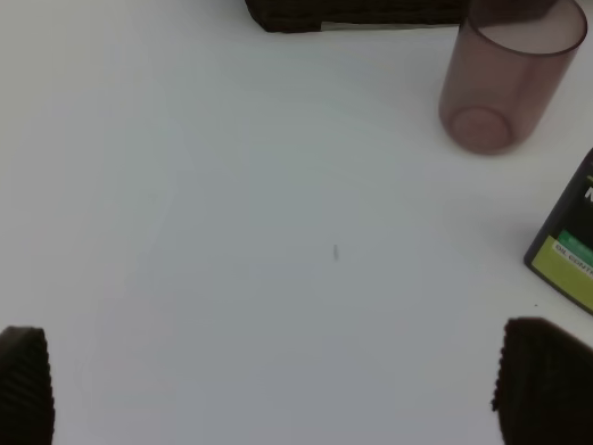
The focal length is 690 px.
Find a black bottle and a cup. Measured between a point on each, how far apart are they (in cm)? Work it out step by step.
Black bottle: at (578, 252), depth ≈ 37.8 cm
Cup: at (508, 69), depth ≈ 41.5 cm
Gap across the image ≈ 10.6 cm
Depth gap = 41.5 - 37.8 = 3.7 cm
Total distance = √(gap across the image² + depth gap²) = √(10.6² + 3.7²) = 11.2 cm
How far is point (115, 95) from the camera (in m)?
0.520
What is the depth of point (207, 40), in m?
0.561
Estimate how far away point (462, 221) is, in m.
0.444
